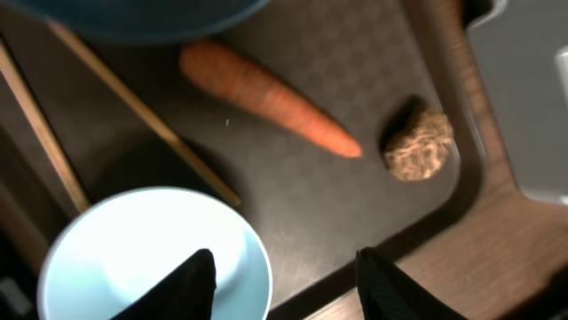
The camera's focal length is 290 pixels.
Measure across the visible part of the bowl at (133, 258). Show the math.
Actual size ≈ 11.3 cm
Edges: (48, 253), (265, 253)
Apparent size = 265 - 48 = 217 px
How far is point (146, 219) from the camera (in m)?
0.19
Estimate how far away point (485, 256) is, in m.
0.26
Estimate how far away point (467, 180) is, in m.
0.23
